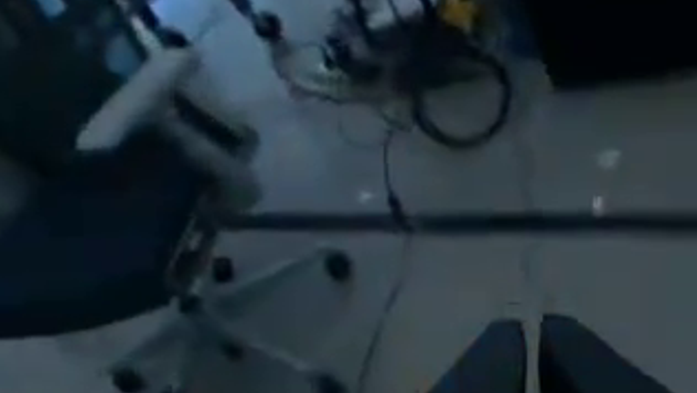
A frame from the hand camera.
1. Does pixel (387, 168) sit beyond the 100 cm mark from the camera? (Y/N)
Y
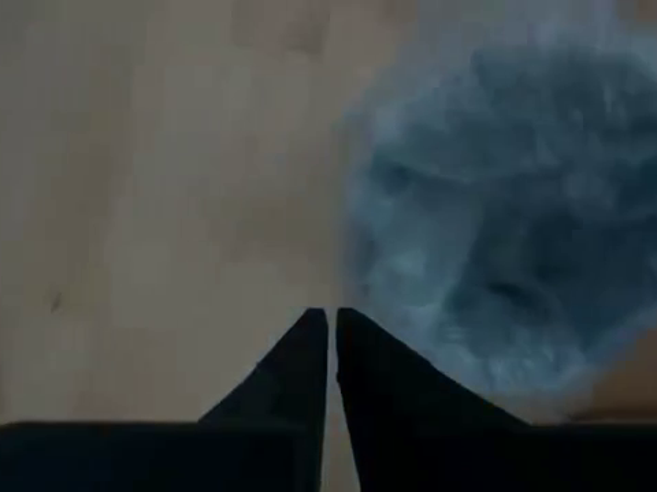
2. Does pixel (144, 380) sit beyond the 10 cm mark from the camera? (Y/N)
Y
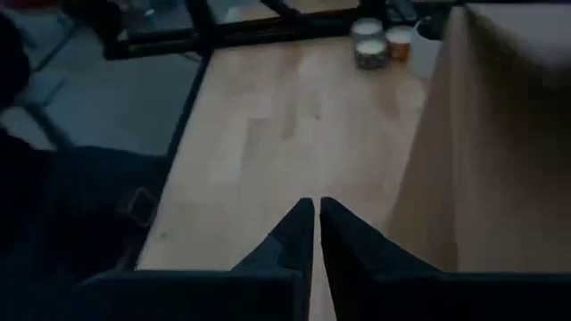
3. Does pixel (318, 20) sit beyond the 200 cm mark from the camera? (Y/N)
N
